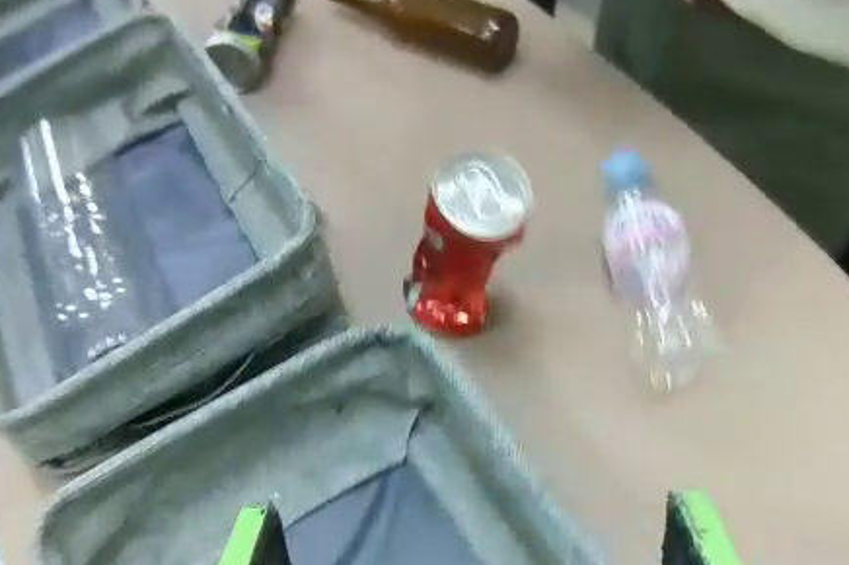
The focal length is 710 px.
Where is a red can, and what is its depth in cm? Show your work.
Position in the image: (478, 209)
Edge pixels: (425, 228), (501, 253)
Apparent span = √((501 − 425)² + (253 − 228)²) = 80 px
Physical span ≈ 4.2 cm
Distance = focal length × physical span ÷ apparent span = 710 × 4.2 ÷ 80 = 37.3 cm
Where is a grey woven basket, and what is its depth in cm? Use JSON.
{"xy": [139, 73], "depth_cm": 50.5}
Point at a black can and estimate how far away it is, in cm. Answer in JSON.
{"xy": [244, 43], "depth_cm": 54.4}
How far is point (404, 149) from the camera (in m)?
0.533
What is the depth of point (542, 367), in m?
0.429
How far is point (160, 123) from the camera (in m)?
0.532
